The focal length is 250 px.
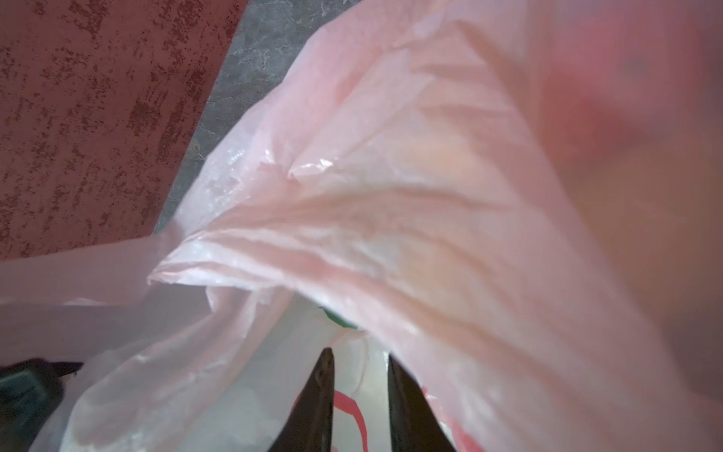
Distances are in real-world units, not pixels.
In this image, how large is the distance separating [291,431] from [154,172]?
439 millimetres

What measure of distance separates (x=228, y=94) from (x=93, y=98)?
5.80 inches

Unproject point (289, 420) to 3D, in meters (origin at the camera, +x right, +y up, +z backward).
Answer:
(-0.018, -0.050, -0.067)

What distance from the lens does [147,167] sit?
0.367 metres

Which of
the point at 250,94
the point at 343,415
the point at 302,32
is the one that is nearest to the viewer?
the point at 343,415

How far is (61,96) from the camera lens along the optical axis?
0.909ft

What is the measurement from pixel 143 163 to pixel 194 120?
0.092 m

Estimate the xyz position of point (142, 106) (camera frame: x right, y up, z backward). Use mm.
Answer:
(-283, 140, -336)

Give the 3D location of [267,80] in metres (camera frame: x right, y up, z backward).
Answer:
(-0.103, 0.151, -0.295)

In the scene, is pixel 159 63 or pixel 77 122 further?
pixel 159 63

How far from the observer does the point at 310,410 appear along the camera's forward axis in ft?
0.222

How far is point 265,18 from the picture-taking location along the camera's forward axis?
0.312 m

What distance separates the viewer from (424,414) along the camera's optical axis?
0.215 ft

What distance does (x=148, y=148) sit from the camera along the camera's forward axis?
36.0cm

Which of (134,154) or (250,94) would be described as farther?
(134,154)

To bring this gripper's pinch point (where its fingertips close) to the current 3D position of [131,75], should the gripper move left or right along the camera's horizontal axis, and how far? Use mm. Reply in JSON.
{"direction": "left", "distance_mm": 278}

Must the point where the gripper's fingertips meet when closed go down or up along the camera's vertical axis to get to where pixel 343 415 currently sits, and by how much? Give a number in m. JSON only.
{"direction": "down", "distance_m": 0.078}

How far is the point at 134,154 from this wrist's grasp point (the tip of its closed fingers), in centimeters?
41.9

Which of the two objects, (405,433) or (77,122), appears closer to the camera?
(405,433)

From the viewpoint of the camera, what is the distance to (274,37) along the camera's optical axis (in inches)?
11.83

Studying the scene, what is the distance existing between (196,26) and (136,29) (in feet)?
0.236

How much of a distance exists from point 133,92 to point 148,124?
0.038m

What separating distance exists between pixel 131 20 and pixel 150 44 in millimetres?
25

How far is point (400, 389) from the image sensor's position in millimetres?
77

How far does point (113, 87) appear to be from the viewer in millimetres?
306

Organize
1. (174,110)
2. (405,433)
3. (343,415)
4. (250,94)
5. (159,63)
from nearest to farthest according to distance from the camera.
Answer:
(405,433) < (343,415) < (250,94) < (159,63) < (174,110)

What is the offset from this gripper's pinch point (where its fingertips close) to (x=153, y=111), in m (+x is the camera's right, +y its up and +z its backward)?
(-0.276, 0.188, -0.252)
